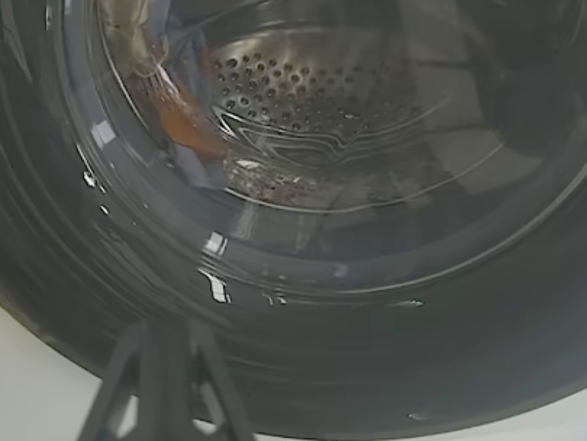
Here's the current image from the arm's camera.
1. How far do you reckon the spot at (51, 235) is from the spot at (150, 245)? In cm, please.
6 cm
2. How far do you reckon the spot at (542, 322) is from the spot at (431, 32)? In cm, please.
17 cm
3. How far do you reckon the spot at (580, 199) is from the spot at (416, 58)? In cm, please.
11 cm
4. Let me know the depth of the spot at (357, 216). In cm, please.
44 cm
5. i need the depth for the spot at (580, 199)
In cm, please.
39 cm
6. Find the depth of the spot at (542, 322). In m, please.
0.41 m
